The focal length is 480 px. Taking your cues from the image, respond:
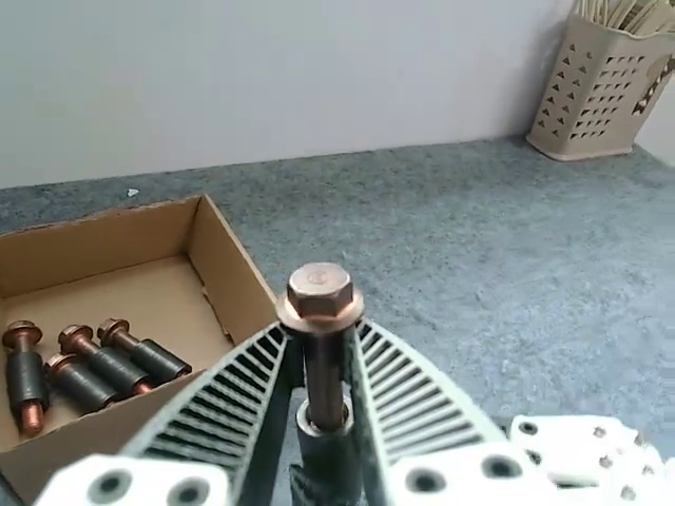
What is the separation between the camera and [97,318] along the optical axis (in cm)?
31.7

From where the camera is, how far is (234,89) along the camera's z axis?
1.457 feet

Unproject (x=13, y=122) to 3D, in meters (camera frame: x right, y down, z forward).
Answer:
(-0.264, -0.106, 0.389)

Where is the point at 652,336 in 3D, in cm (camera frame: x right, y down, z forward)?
(25.0, 6.6, 37.8)

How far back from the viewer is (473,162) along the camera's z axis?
22.29 inches

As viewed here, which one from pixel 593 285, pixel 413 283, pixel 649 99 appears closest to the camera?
pixel 413 283

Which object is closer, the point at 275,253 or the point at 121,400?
the point at 121,400

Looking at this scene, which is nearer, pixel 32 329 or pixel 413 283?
pixel 32 329

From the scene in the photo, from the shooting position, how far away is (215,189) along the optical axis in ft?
1.48

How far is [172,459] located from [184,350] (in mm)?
239

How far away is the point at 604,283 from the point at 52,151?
49.8 centimetres

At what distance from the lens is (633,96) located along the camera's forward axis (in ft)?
1.86

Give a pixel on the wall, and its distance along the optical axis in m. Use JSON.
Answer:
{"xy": [264, 73], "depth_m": 0.445}

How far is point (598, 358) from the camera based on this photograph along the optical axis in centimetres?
35.2

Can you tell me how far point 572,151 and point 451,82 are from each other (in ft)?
0.60

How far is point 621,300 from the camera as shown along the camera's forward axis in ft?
1.34

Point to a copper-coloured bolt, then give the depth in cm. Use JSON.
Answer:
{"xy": [319, 296], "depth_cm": 11.1}

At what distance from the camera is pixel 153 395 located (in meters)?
0.24

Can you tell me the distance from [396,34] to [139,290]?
0.34 meters

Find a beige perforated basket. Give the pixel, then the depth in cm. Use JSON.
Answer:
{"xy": [602, 90], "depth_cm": 54.3}
